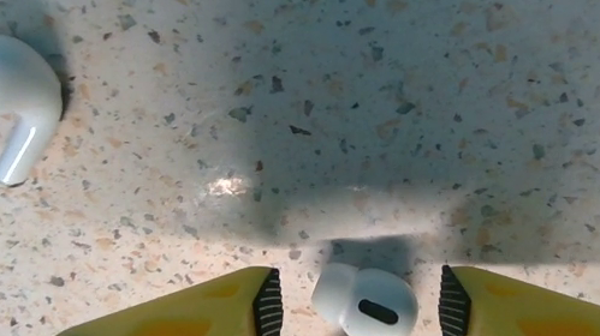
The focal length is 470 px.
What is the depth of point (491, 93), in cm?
8.4
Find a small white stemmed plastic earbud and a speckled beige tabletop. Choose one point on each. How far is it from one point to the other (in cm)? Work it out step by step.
Small white stemmed plastic earbud: pixel (367, 305), depth ≈ 9.1 cm
Speckled beige tabletop: pixel (471, 3), depth ≈ 7.8 cm
Gap across the image ≈ 5.8 cm
Depth gap = 9.1 - 7.8 = 1.3 cm
Straight-line distance = sqrt(gap across the image^2 + depth gap^2) = sqrt(5.8^2 + 1.3^2) = 5.9 cm
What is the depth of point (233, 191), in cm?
9.9
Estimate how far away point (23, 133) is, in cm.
9.2
